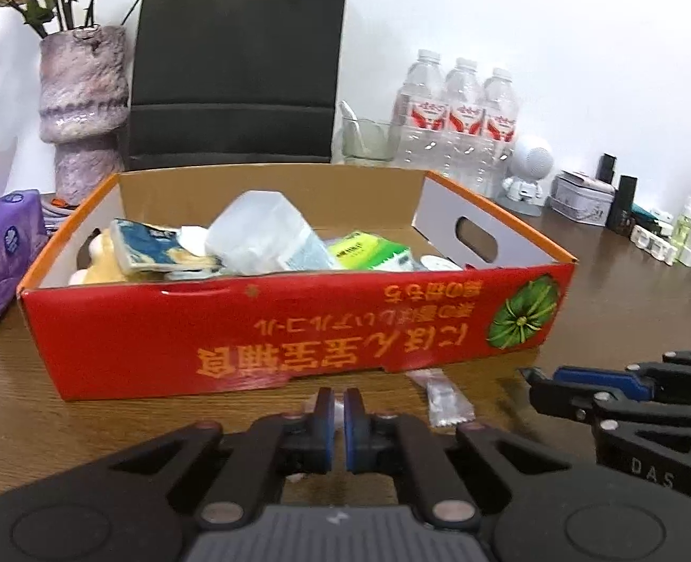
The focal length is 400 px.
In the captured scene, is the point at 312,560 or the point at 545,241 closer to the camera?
the point at 312,560

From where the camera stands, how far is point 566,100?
0.60 m

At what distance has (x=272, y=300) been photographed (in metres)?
0.18

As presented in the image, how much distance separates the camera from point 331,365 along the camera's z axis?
0.21 meters

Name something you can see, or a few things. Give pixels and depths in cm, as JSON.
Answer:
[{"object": "red cardboard box", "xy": [289, 326], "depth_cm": 18.9}, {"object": "pinkish-white wrapper", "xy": [442, 399], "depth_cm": 20.5}, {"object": "vase", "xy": [80, 108], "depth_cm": 37.7}]

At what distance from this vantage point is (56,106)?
1.184 feet

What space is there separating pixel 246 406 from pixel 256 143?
1.165 feet

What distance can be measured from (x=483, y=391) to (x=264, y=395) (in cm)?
13.1

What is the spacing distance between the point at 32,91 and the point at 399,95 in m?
0.60

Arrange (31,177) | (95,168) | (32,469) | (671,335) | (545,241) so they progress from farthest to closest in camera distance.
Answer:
(31,177) → (95,168) → (671,335) → (545,241) → (32,469)

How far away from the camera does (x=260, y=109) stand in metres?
0.44

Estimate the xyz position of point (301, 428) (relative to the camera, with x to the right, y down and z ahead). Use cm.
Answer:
(-1.2, 3.9, 10.1)

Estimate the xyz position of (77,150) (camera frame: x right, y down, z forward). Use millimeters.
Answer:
(-349, -176, 412)

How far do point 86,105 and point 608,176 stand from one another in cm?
90.1

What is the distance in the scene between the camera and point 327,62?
1.375 ft

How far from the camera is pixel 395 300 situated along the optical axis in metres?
0.20

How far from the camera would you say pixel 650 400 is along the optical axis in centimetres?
14.4

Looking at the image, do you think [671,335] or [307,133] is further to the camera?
[307,133]
